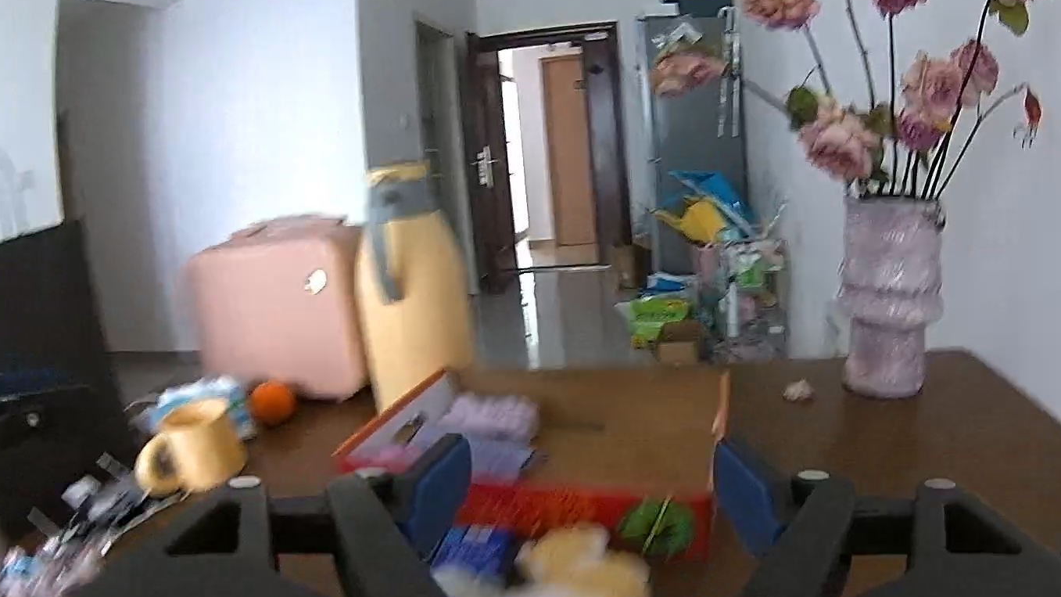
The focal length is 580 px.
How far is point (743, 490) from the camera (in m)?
0.115
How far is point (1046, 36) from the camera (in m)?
0.473
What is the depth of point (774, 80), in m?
2.203
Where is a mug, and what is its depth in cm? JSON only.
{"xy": [195, 452], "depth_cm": 52.0}
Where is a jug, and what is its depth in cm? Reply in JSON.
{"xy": [412, 275], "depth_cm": 65.5}
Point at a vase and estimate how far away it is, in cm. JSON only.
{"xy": [890, 271], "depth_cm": 60.6}
